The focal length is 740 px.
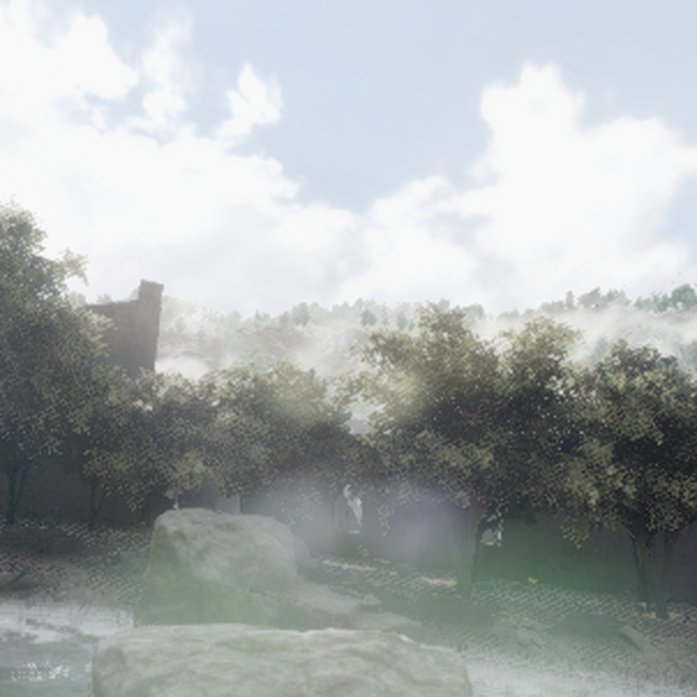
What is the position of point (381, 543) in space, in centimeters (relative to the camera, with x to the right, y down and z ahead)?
(197, 1171, 4210)

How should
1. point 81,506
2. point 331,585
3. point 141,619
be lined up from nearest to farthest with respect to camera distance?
point 141,619
point 331,585
point 81,506

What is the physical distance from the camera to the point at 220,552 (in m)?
22.7

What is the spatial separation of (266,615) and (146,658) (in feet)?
26.5

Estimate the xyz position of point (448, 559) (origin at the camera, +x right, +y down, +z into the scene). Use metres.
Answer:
(5.90, 12.65, 41.99)

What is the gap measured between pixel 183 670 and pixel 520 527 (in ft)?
106

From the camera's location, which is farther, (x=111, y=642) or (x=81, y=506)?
(x=81, y=506)

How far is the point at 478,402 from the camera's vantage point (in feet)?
95.7

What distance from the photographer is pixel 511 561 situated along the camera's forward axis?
42046 millimetres

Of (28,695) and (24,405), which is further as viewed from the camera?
(24,405)

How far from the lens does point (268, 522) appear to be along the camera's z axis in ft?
84.8

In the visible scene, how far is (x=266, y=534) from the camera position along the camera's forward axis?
83.2 ft

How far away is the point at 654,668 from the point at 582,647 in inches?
98.9

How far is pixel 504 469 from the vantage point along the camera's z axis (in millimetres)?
27873

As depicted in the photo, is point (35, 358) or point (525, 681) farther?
point (35, 358)

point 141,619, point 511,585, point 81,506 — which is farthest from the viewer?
point 81,506

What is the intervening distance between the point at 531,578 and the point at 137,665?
32983 mm

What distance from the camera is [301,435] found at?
30.4 metres

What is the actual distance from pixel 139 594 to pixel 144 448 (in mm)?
6744

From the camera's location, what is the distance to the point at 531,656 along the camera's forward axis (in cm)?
2470

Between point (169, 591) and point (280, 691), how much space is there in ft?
29.9

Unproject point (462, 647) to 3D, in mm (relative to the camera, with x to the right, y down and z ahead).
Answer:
(4001, 10584, 24595)

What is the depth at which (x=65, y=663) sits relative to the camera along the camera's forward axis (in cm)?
1819
